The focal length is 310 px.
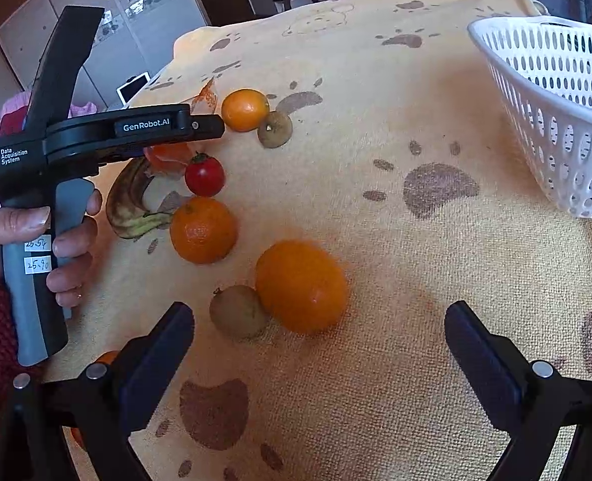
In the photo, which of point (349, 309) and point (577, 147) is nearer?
point (577, 147)

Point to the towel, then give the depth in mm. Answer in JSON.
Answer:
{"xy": [421, 416], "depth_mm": 101}

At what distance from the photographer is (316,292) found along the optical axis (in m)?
0.124

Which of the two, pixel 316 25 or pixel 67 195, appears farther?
pixel 316 25

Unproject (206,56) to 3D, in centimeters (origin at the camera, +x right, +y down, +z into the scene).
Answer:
(-16.2, -31.7, 45.7)

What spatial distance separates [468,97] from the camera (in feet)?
0.646

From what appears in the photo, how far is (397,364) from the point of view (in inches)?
4.64

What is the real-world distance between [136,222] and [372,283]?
178mm

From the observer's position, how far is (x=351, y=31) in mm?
325

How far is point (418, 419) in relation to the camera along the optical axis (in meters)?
0.101

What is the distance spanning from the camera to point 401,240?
15.3cm

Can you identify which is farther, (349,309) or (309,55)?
(309,55)

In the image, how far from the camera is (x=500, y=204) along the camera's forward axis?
14.2cm

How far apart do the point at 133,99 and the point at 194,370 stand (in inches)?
17.81

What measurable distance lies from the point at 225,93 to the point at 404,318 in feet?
0.997

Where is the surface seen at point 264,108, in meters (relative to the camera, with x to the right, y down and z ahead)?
(-0.028, -0.110, 0.244)

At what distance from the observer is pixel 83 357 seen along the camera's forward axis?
17.3cm

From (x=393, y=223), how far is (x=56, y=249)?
19.8cm
